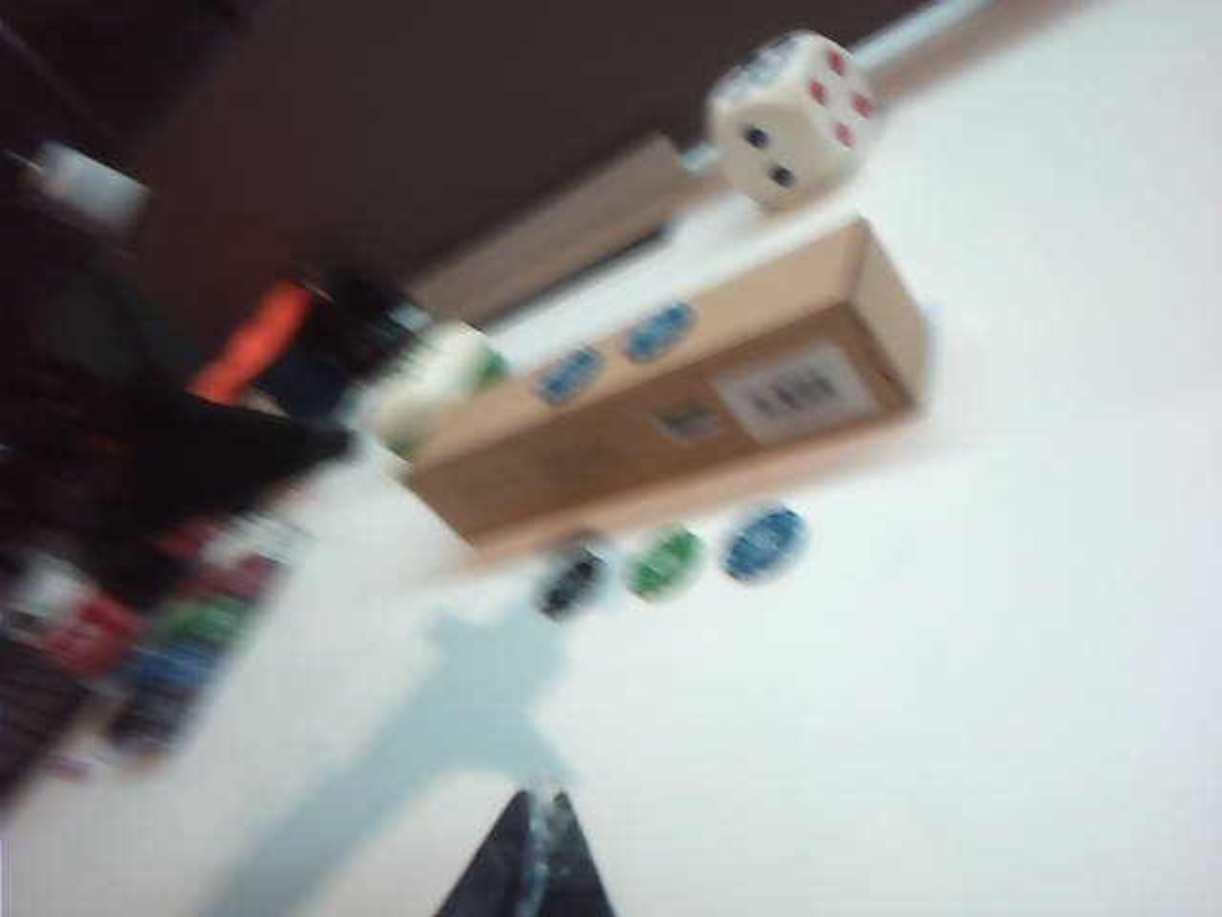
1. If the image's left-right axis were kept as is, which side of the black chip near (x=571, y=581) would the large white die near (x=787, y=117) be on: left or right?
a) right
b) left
a
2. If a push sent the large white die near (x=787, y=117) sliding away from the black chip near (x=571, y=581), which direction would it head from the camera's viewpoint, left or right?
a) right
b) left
a
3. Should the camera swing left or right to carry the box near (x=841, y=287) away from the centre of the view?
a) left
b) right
a
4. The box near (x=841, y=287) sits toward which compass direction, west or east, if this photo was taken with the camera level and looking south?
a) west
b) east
a
